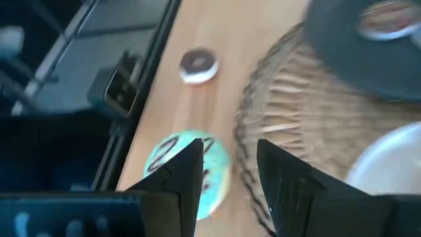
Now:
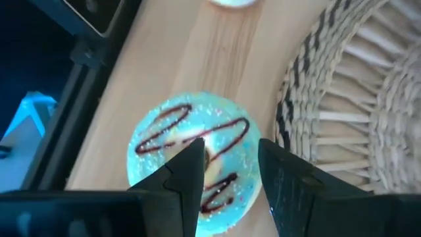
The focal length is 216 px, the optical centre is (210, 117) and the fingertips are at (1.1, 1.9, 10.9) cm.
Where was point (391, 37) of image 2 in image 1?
[298, 75]
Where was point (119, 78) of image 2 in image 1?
[138, 137]
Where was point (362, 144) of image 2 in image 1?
[296, 141]
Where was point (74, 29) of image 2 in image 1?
[111, 116]
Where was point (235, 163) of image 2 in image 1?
[207, 163]
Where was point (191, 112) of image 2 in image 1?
[177, 141]
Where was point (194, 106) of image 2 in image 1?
[179, 137]
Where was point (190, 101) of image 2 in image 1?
[177, 135]
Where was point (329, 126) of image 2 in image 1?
[271, 135]
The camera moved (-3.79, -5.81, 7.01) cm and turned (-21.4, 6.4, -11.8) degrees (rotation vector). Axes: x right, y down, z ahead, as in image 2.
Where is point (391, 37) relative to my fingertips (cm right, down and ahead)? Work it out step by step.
Same point in image 1: (298, 75)
Lens distortion: small
Without the rotation = (298, 75) rotated by (21.4, -6.4, 11.8) degrees = (297, 5)
Shift in x = 297 - 391 = -94 px
Pixels from centre = 297 - 210 = 87 px
Depth = (focal length * move right - pixels from centre * move ahead) / shift = (216 * (-3.79) - 87 * 7.01) / (-94) = (-818.64 - 609.87) / (-94) = -1428.51 / (-94) = 15.2 cm
Right of the camera: about 12.9 cm
Down from the camera: about -5.7 cm
Offset = (right, down, depth) - fingertips = (12.9, -5.7, 15.2) - (1.1, 1.9, 10.9) = (11.8, -7.6, 4.3) cm
Between the fingers? no
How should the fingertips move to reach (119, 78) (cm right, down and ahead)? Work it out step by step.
Same point in image 1: (138, 137)
Lens distortion: small
Without the rotation = (138, 137) rotated by (21.4, -6.4, 11.8) degrees = (111, 34)
Shift in y = 34 - 78 = -44 px
Pixels from centre = 34 - 117 = -83 px
Depth = (focal length * move down - pixels from centre * move ahead) / shift = (216 * (-5.81) - (-83) * 7.01) / (-44) = (-1254.96 - (-581.83)) / (-44) = -673.13 / (-44) = 15.3 cm
Right of the camera = (x - centre x) * depth / focal length = (119 - 210) * 15.3 / 216 = -6.4 cm
Down from the camera = (y - centre y) * depth / focal length = (78 - 117) * 15.3 / 216 = -2.8 cm
Offset = (right, down, depth) - fingertips = (-6.4, -2.8, 15.3) - (1.1, 1.9, 10.9) = (-7.5, -4.7, 4.4) cm
Between the fingers? no
